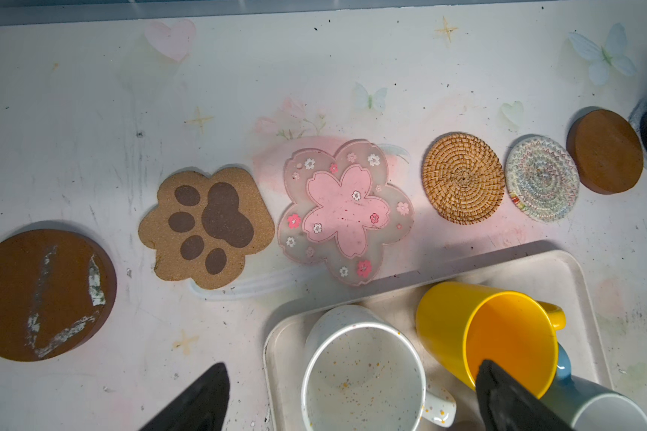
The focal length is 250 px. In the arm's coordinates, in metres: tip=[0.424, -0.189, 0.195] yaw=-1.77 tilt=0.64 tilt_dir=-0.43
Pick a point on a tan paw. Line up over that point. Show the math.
Tan paw: at (207, 226)
Spot straight below the gripper: (324, 295)
Error right in the picture ≈ -0.122 m
Error up in the picture ≈ 0.067 m
Picture right, in the arm's axes = (cos(yaw), sin(yaw)) = (cos(-1.77), sin(-1.77)) = (-0.198, -0.980)
Picture up, in the arm's axes = (-sin(yaw), cos(yaw)) = (0.980, -0.198)
Move = error right × picture right + error up × picture up = -0.122 × (-0.198, -0.980) + 0.067 × (0.980, -0.198) = (0.090, 0.106) m
Goal = tip + move = (0.424, -0.189) + (0.090, 0.106) = (0.514, -0.083) m
Length of the move = √(0.090² + 0.106²) = 0.139 m
Lined up to begin with (within 0.02 m)? 0.139 ≥ 0.02, so no
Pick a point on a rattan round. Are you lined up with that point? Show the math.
Rattan round: at (462, 176)
Spot straight below the gripper: (324, 295)
Error right in the picture ≈ 0.166 m
Error up in the picture ≈ 0.129 m
Picture right, in the arm's axes = (cos(yaw), sin(yaw)) = (cos(-1.77), sin(-1.77)) = (-0.198, -0.980)
Picture up, in the arm's axes = (-sin(yaw), cos(yaw)) = (0.980, -0.198)
Move = error right × picture right + error up × picture up = 0.166 × (-0.198, -0.980) + 0.129 × (0.980, -0.198) = (0.094, -0.188) m
Goal = tip + move = (0.424, -0.189) + (0.094, -0.188) = (0.518, -0.377) m
Length of the move = √(0.094² + (-0.188)²) = 0.210 m
Lined up (within 0.02 m)? 0.210 ≥ 0.02, so no
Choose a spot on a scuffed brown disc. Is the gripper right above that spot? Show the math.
Scuffed brown disc: at (55, 293)
Spot straight below the gripper: (324, 295)
Error right in the picture ≈ -0.244 m
Error up in the picture ≈ 0.009 m
Picture right, in the arm's axes = (cos(yaw), sin(yaw)) = (cos(-1.77), sin(-1.77)) = (-0.198, -0.980)
Picture up, in the arm's axes = (-sin(yaw), cos(yaw)) = (0.980, -0.198)
Move = error right × picture right + error up × picture up = -0.244 × (-0.198, -0.980) + 0.009 × (0.980, -0.198) = (0.057, 0.237) m
Goal = tip + move = (0.424, -0.189) + (0.057, 0.237) = (0.481, 0.048) m
Length of the move = √(0.057² + 0.237²) = 0.244 m
Lined up (within 0.02 m)? 0.244 ≥ 0.02, so no
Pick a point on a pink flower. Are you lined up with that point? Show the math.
Pink flower: at (346, 210)
Spot straight below the gripper: (324, 295)
Error right in the picture ≈ 0.022 m
Error up in the picture ≈ 0.087 m
Picture right, in the arm's axes = (cos(yaw), sin(yaw)) = (cos(-1.77), sin(-1.77)) = (-0.198, -0.980)
Picture up, in the arm's axes = (-sin(yaw), cos(yaw)) = (0.980, -0.198)
Move = error right × picture right + error up × picture up = 0.022 × (-0.198, -0.980) + 0.087 × (0.980, -0.198) = (0.081, -0.039) m
Goal = tip + move = (0.424, -0.189) + (0.081, -0.039) = (0.505, -0.228) m
Length of the move = √(0.081² + (-0.039)²) = 0.090 m
Lined up (within 0.02 m)? 0.090 ≥ 0.02, so no
